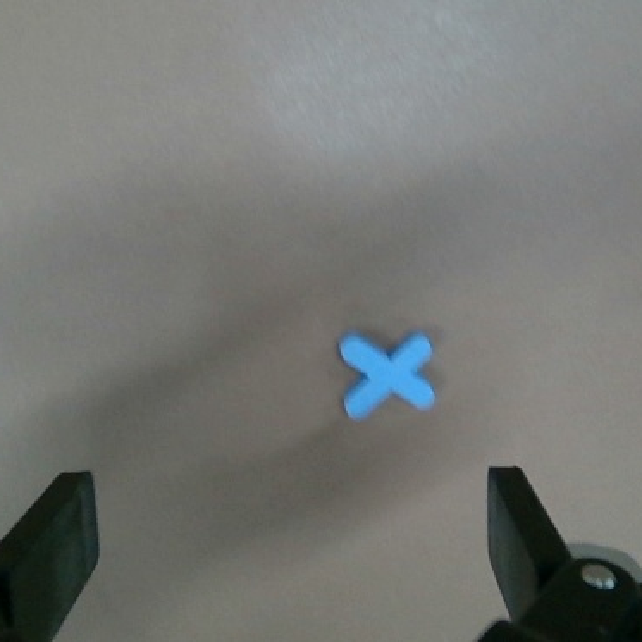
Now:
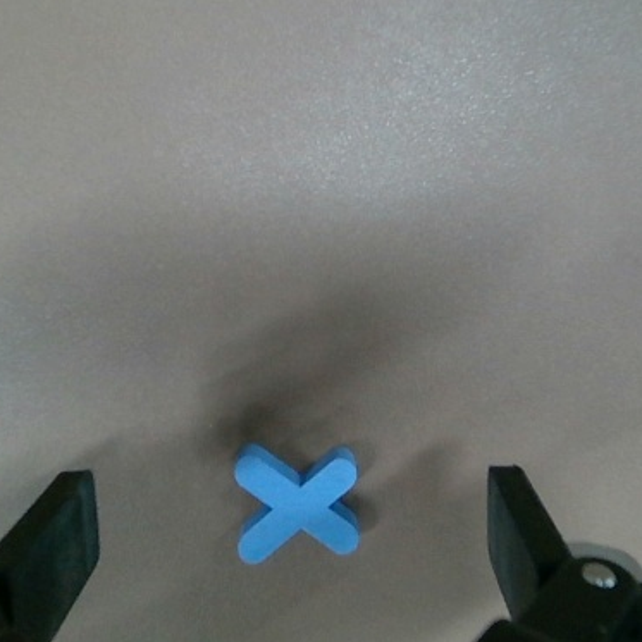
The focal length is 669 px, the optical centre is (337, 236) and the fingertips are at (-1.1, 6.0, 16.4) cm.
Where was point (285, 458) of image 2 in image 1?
[375, 340]
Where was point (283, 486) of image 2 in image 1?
[376, 359]
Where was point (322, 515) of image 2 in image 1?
[406, 380]
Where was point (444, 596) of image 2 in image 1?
[498, 437]
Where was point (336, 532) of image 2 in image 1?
[417, 393]
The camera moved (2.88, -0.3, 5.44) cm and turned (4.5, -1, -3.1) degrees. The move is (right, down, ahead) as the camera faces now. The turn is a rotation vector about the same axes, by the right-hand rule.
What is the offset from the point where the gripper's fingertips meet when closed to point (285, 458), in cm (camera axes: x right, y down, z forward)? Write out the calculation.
Match in image 1: (375, 340)
Lens distortion: small
Corrected for the turn = (375, 340) rotated by (-4.5, 1, 3.1) degrees = (380, 397)
Shift in x = 380 - 285 = 95 px
Pixels from centre = 380 - 337 = 43 px
Depth = (focal length · move right - pixels from centre · move ahead) / shift = (669 · 2.88 - 43 · 5.44) / 95 = (1926.72 - 233.92) / 95 = 1692.8 / 95 = 17.8 cm
Right of the camera = (x - centre x) · depth / focal length = (285 - 337) · 17.8 / 669 = -1.4 cm
Down from the camera = (y - centre y) · depth / focal length = (458 - 236) · 17.8 / 669 = 5.9 cm
From the fingertips = (right, down, depth) - fingertips = (-1.4, 5.9, 17.8) - (-1.1, 6.0, 16.4) = (-0.3, -0.1, 1.4) cm
Between the fingers? no
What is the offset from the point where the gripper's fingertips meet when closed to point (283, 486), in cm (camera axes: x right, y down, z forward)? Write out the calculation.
Match in image 1: (376, 359)
Lens distortion: small
Corrected for the turn = (376, 359) rotated by (-4.5, 1, 3.1) degrees = (380, 417)
Shift in x = 380 - 283 = 97 px
Pixels from centre = 380 - 337 = 43 px
Depth = (focal length · move right - pixels from centre · move ahead) / shift = (669 · 2.88 - 43 · 5.44) / 97 = (1926.72 - 233.92) / 97 = 1692.8 / 97 = 17.5 cm
Right of the camera = (x - centre x) · depth / focal length = (283 - 337) · 17.5 / 669 = -1.4 cm
Down from the camera = (y - centre y) · depth / focal length = (486 - 236) · 17.5 / 669 = 6.5 cm
From the fingertips = (right, down, depth) - fingertips = (-1.4, 6.5, 17.5) - (-1.1, 6.0, 16.4) = (-0.3, 0.5, 1.1) cm
Between the fingers? maybe
